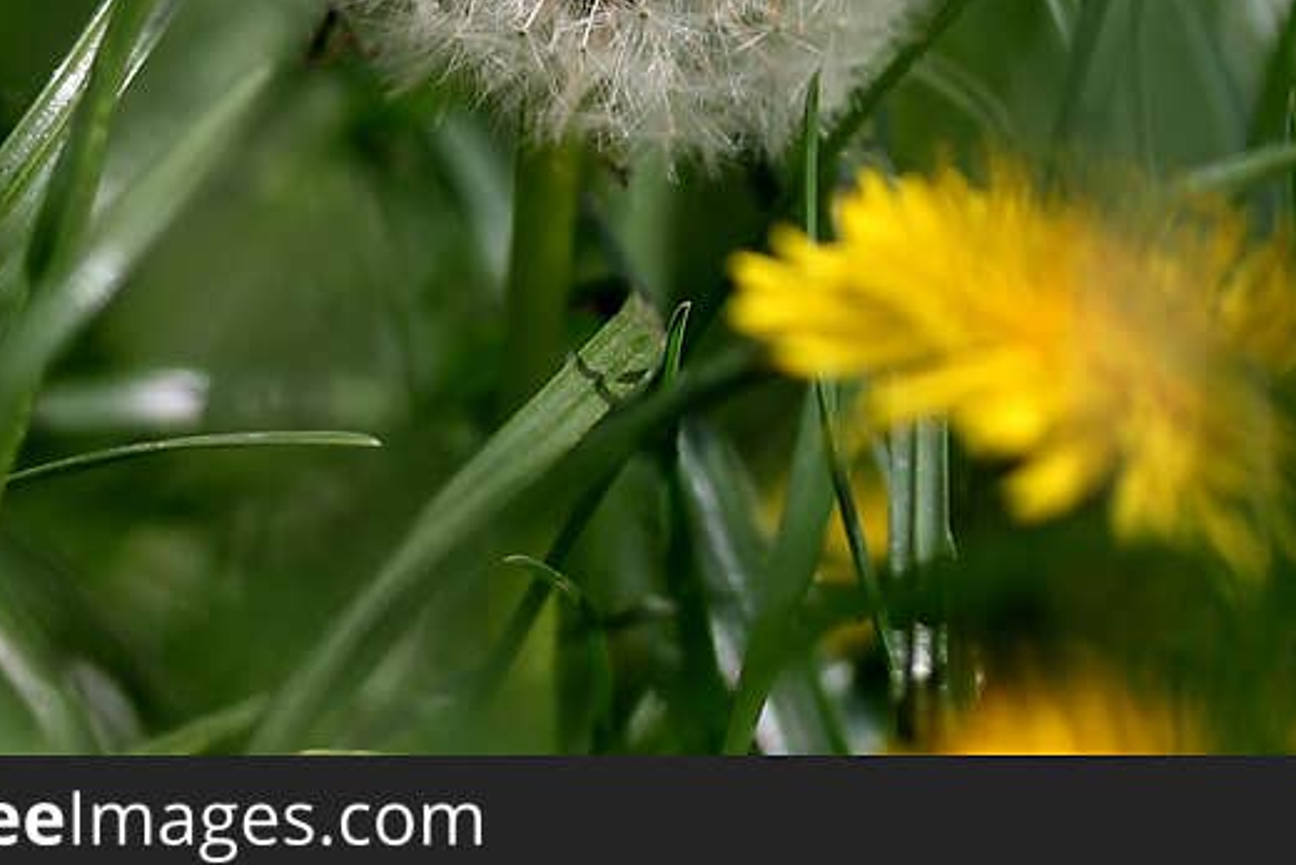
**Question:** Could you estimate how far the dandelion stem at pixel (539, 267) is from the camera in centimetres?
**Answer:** about 20 cm

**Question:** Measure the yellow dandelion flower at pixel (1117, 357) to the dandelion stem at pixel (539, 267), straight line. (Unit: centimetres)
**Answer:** about 5 cm

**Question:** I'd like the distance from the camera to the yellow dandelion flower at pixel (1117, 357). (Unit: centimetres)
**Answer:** about 17 cm

